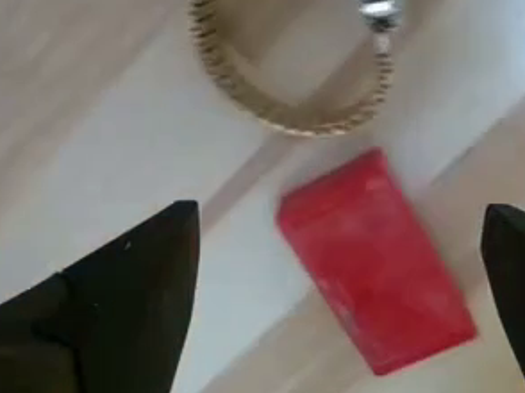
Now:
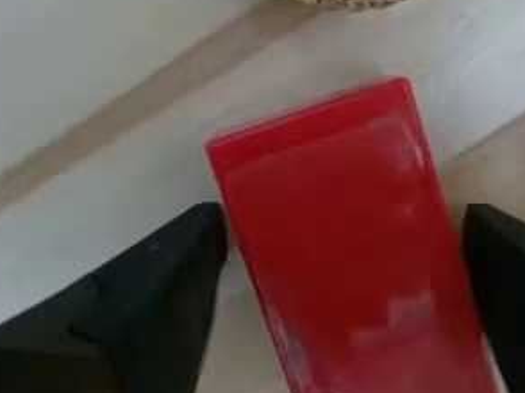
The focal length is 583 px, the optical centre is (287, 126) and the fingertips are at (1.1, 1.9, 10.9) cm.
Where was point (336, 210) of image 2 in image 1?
[352, 243]
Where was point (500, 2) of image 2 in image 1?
[434, 89]
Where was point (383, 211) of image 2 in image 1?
[384, 235]
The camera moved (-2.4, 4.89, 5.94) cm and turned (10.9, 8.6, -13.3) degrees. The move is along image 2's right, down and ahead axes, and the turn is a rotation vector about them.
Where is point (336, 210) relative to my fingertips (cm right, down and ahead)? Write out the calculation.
Match in image 1: (352, 243)
Lens distortion: small
Without the rotation = (352, 243) rotated by (-10.9, -8.6, 13.3) degrees = (222, 366)
Parallax in y = 366 - 210 = 156 px
Pixels from centre = 366 - 126 = 240 px
Depth = (focal length · move down - pixels from centre · move ahead) / parallax = (583 · 4.89 - 240 · 5.94) / 156 = (2850.87 - 1425.6) / 156 = 1425.27 / 156 = 9.1 cm
Right of the camera = (x - centre x) · depth / focal length = (336 - 287) · 9.1 / 583 = 0.8 cm
Down from the camera = (y - centre y) · depth / focal length = (210 - 126) · 9.1 / 583 = 1.3 cm
Offset = (right, down, depth) - fingertips = (0.8, 1.3, 9.1) - (1.1, 1.9, 10.9) = (-0.3, -0.6, -1.8) cm
Between the fingers? maybe
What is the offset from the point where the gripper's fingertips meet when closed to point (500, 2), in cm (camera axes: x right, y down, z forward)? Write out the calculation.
Match in image 1: (434, 89)
Lens distortion: small
Without the rotation = (434, 89) rotated by (-10.9, -8.6, 13.3) degrees = (337, 223)
Parallax in y = 223 - 2 = 221 px
Pixels from centre = 223 - 126 = 97 px
Depth = (focal length · move down - pixels from centre · move ahead) / parallax = (583 · 4.89 - 97 · 5.94) / 221 = (2850.87 - 576.18) / 221 = 2274.69 / 221 = 10.3 cm
Right of the camera = (x - centre x) · depth / focal length = (500 - 287) · 10.3 / 583 = 3.8 cm
Down from the camera = (y - centre y) · depth / focal length = (2 - 126) · 10.3 / 583 = -2.2 cm
Offset = (right, down, depth) - fingertips = (3.8, -2.2, 10.3) - (1.1, 1.9, 10.9) = (2.7, -4.1, -0.6) cm
Between the fingers? no
